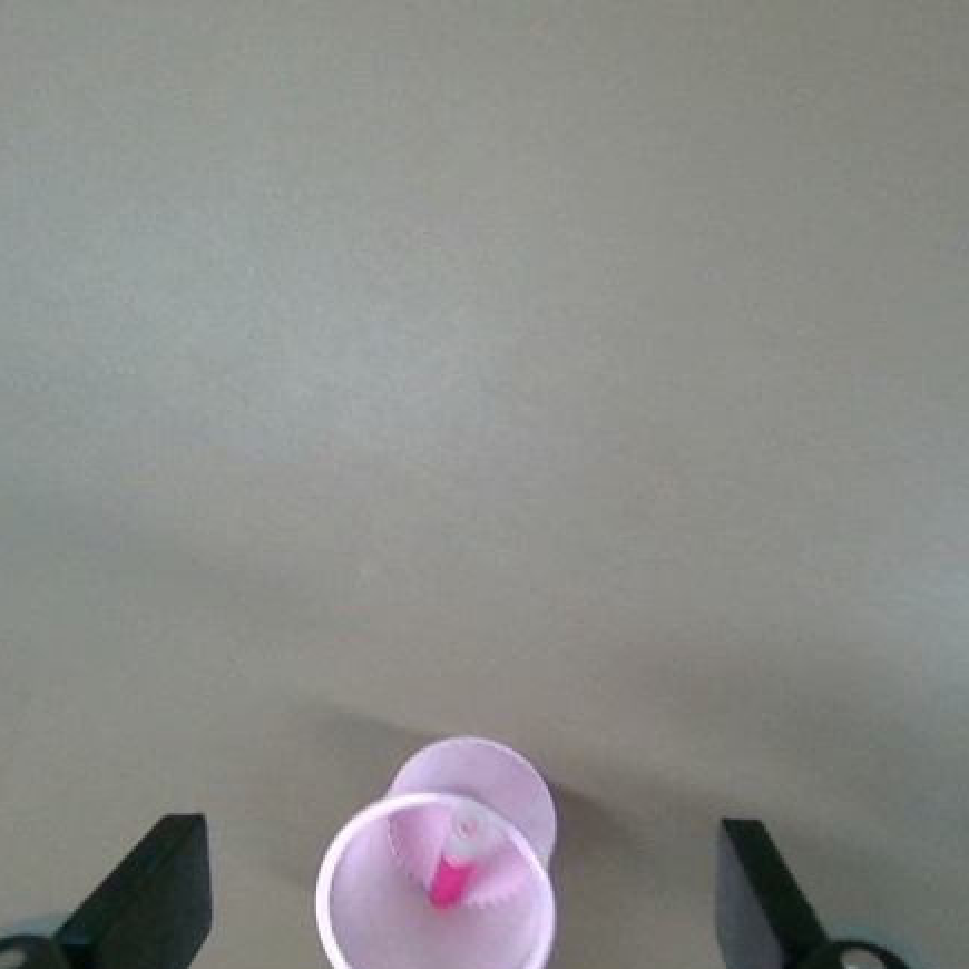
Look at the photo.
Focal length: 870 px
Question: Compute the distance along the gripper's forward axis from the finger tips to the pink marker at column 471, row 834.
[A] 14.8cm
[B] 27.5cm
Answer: A

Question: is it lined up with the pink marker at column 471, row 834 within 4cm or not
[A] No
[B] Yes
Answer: A

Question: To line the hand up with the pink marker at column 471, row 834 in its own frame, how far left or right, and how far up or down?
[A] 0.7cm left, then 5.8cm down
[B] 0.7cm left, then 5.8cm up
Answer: A

